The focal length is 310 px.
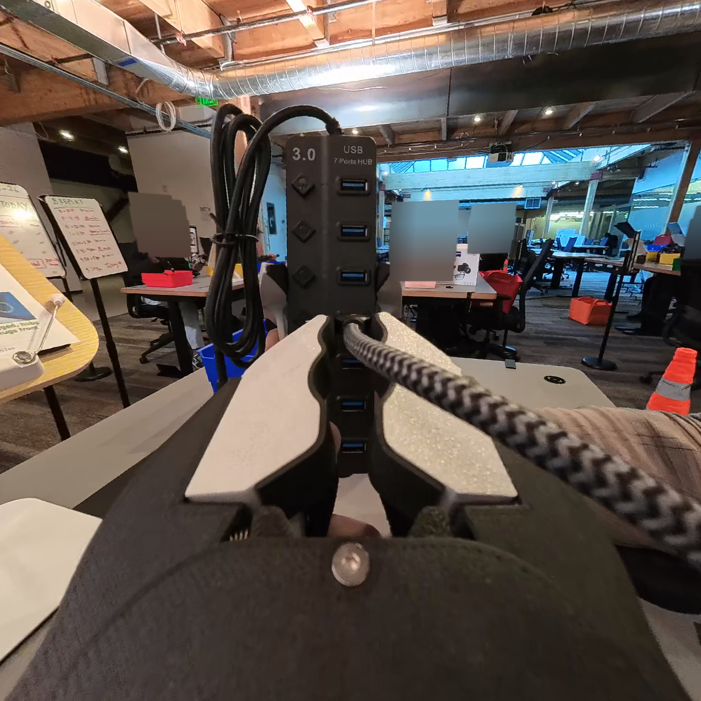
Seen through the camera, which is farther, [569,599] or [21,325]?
[21,325]

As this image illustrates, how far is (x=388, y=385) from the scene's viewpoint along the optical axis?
0.096 metres

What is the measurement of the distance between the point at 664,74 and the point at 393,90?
2644mm

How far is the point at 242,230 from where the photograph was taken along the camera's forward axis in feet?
0.500

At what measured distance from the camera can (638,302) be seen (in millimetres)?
4880

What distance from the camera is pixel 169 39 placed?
10.111 ft

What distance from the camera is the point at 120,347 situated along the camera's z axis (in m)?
3.318

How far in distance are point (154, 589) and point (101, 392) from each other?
293.9 cm

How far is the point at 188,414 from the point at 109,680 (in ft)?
1.660

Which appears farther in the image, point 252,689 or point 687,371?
point 687,371

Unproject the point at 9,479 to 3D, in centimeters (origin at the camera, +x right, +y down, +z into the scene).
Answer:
(-39.1, 14.8, 36.2)

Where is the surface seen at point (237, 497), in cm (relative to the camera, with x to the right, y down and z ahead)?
(-2.2, 2.9, 6.3)

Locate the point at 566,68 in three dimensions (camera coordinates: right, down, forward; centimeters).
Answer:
(218.5, -284.9, 310.1)

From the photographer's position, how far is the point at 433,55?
296.3cm

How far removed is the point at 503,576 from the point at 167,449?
0.071 metres

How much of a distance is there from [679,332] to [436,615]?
310.8cm

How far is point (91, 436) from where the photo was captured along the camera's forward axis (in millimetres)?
437

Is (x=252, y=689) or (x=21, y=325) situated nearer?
(x=252, y=689)

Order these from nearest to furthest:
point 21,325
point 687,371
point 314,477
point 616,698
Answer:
1. point 616,698
2. point 314,477
3. point 21,325
4. point 687,371

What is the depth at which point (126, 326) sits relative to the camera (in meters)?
4.079

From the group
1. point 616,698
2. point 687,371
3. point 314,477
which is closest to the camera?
point 616,698

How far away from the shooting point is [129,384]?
96.63 inches
